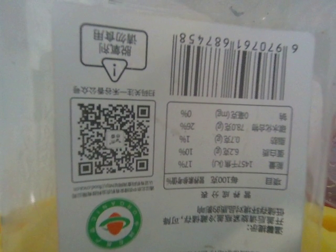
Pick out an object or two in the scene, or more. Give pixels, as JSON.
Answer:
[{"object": "white printed label", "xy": [210, 131]}]

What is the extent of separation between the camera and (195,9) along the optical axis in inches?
4.17

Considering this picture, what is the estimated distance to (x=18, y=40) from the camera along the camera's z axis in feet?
0.297

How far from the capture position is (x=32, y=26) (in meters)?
0.091

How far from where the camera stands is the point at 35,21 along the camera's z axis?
91 mm

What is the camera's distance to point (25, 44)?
0.091 m

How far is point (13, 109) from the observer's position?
92mm

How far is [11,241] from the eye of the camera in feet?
0.187
